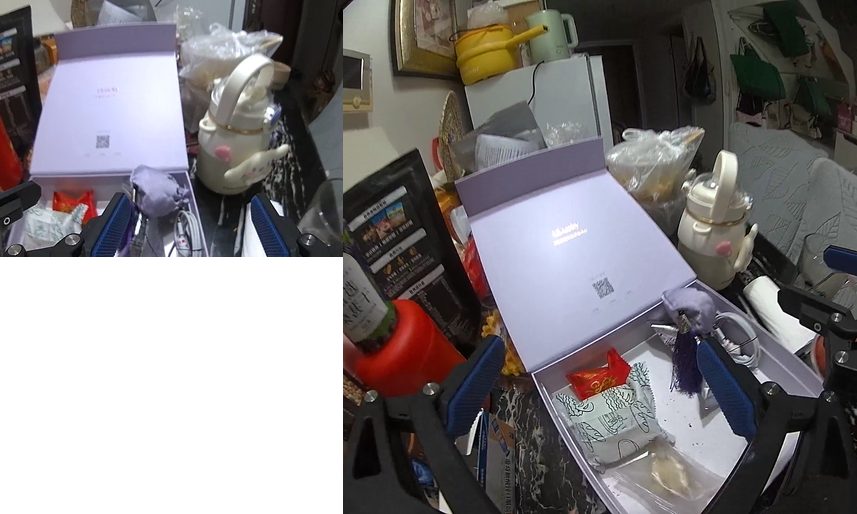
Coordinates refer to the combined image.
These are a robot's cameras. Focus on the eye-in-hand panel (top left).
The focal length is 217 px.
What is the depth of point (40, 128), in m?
0.268
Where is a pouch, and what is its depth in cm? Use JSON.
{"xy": [157, 193], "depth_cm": 21.9}
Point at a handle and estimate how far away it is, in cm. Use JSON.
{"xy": [237, 84], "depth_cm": 20.8}
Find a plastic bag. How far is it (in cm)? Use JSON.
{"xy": [222, 55], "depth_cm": 32.3}
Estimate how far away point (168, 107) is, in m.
0.310
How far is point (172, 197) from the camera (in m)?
0.230
